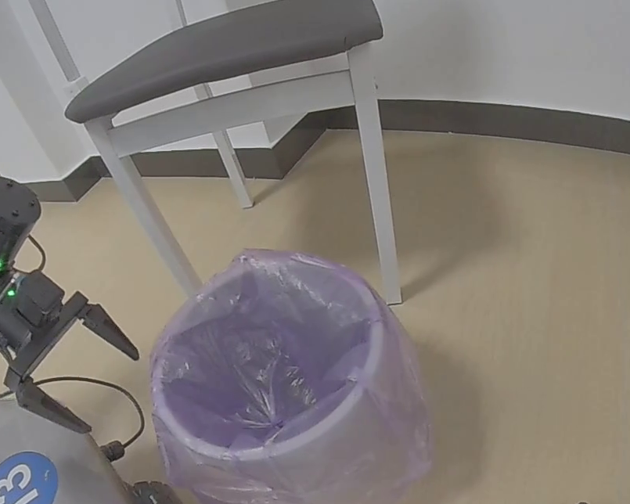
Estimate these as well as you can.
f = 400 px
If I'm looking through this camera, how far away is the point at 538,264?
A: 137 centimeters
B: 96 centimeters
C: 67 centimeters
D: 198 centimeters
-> C
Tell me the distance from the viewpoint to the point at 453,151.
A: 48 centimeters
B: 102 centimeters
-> B
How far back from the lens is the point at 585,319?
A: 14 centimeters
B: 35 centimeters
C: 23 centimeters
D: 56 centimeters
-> D
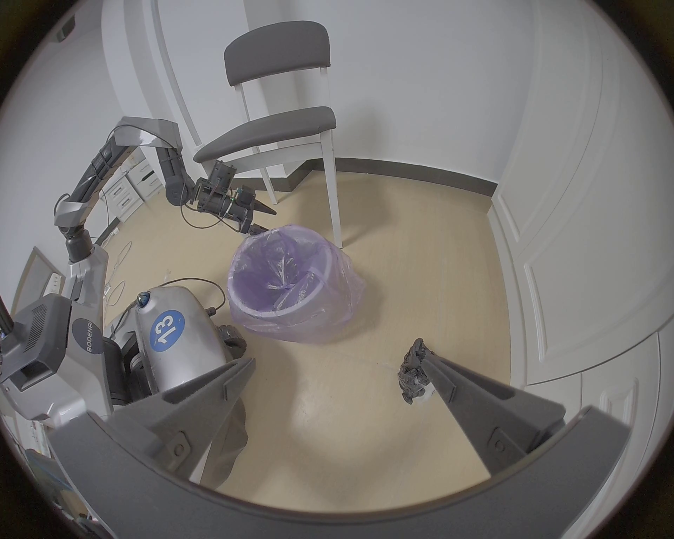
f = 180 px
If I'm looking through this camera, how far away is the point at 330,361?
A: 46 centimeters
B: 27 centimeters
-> A
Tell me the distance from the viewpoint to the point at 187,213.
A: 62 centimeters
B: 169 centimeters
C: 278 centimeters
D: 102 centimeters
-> D
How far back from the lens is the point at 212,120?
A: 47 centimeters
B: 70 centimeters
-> B
